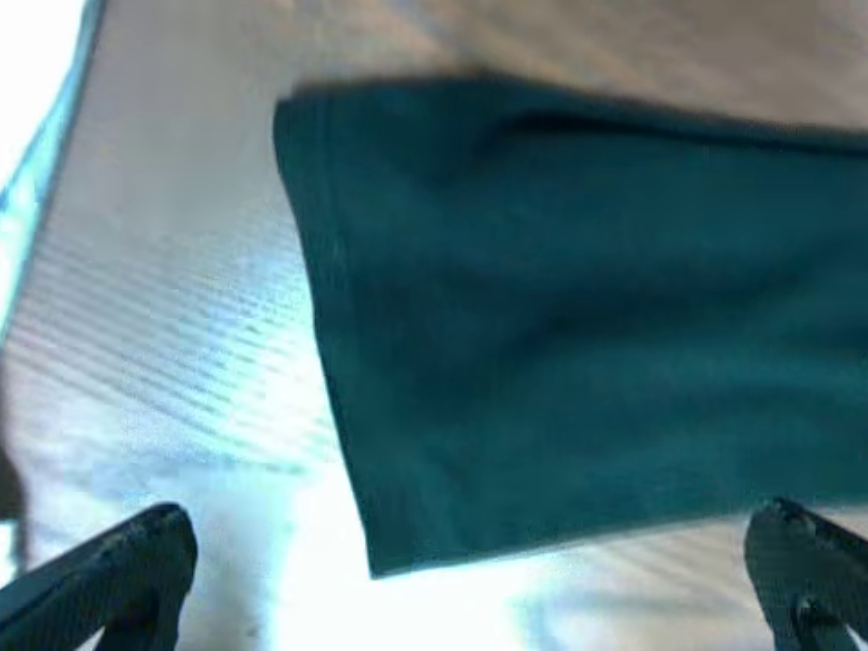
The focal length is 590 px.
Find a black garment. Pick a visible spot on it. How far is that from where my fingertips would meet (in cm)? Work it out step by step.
Where the fingertips would meet: pixel (468, 534), depth ≈ 9.5 cm
Black garment: pixel (675, 315), depth ≈ 24.1 cm
Ahead = object depth - fingertip depth = 24.1 - 9.5 = 14.6 cm
Right of the fingertips ≈ 8.3 cm
Down from the fingertips ≈ -3.8 cm
Total distance = √(ahead² + right² + down²) = √(14.6² + 8.3² + (-3.8)²) = 17.2 cm
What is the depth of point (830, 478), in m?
0.258
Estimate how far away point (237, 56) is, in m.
0.219
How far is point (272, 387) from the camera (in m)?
0.252
